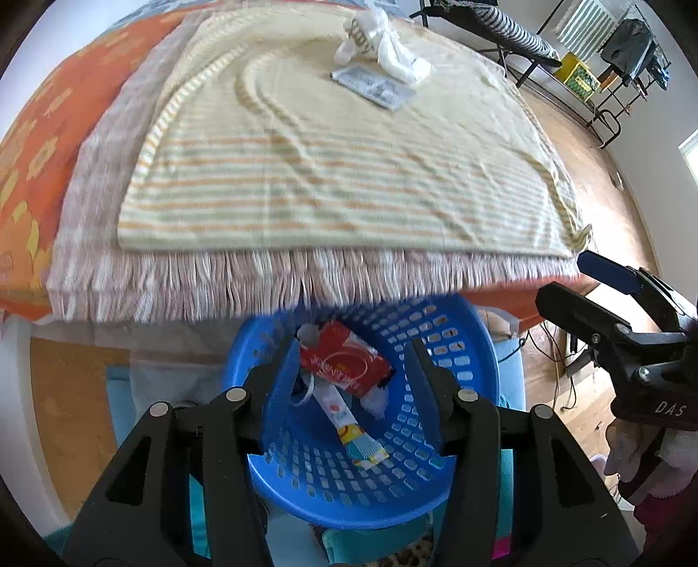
Query: The spot at pixel (332, 92) and the spot at pixel (272, 479): which is further from the camera?
1: the spot at pixel (332, 92)
2: the spot at pixel (272, 479)
Result: 1: the spot at pixel (332, 92)
Query: The spot at pixel (571, 287) and the spot at pixel (483, 193): which is further from the camera?
1: the spot at pixel (483, 193)
2: the spot at pixel (571, 287)
Result: 2: the spot at pixel (571, 287)
Query: The spot at pixel (238, 248) and the spot at pixel (494, 179): which is further from the camera?
1: the spot at pixel (238, 248)
2: the spot at pixel (494, 179)
Result: 2: the spot at pixel (494, 179)
Query: What is the distance between the camera and the spot at pixel (141, 220)?
1: 13.3 cm
2: 21.7 cm
3: 35.3 cm
Result: 1: 13.3 cm
